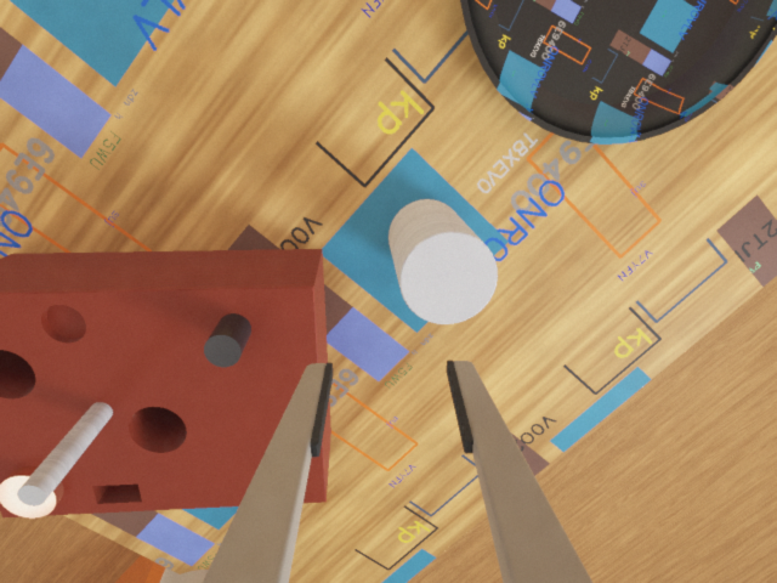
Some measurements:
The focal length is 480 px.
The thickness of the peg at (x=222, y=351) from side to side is 15 mm.
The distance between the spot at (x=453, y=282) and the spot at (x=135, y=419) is 175 mm.
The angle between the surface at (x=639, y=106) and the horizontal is 27 degrees.
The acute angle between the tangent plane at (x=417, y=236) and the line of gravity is 1 degree.
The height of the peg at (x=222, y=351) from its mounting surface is 22 mm.
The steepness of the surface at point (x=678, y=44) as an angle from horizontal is 0 degrees.
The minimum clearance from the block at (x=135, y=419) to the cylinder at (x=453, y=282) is 38 mm.
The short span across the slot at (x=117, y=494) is 12 mm.
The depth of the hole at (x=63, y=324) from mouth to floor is 4 mm.
